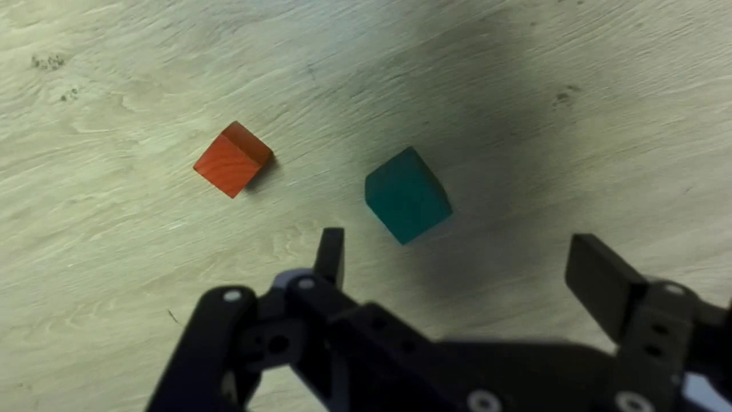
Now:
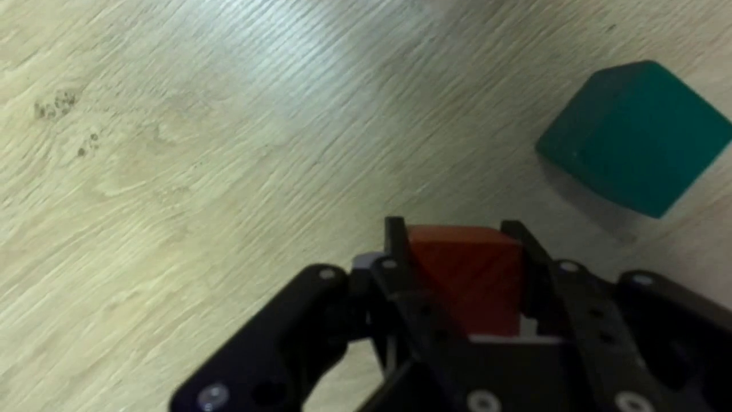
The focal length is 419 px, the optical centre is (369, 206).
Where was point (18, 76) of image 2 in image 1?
[22, 34]
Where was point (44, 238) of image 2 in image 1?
[28, 146]
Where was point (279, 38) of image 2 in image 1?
[217, 66]
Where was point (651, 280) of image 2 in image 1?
on the gripper
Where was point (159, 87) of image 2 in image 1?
[127, 72]
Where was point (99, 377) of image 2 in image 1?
[57, 242]
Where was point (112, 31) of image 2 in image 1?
[97, 25]
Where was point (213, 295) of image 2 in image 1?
[144, 211]
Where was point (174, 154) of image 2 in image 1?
[131, 118]
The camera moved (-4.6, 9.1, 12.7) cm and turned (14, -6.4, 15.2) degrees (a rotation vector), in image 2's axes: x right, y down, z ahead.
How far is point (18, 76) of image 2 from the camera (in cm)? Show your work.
Match in image 1: (22, 34)
Lens distortion: small
Corrected for the turn = (22, 34) rotated by (-14, 6.4, -15.2) degrees = (90, 230)
Shift in y = 230 - 76 = 154 px
Pixels from centre = 230 - 206 = 24 px
Depth = (focal length · move down - pixels from centre · move ahead) / shift = (419 · 9.1 - 24 · 12.7) / 154 = (3812.9 - 304.8) / 154 = 3508.1 / 154 = 22.8 cm
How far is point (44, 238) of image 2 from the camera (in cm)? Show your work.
Match in image 1: (28, 146)
Lens distortion: small
Corrected for the turn = (28, 146) rotated by (-14, 6.4, -15.2) degrees = (103, 329)
Shift in y = 329 - 238 = 91 px
Pixels from centre = 329 - 206 = 123 px
Depth = (focal length · move down - pixels from centre · move ahead) / shift = (419 · 9.1 - 123 · 12.7) / 91 = (3812.9 - 1562.1) / 91 = 2250.8 / 91 = 24.7 cm
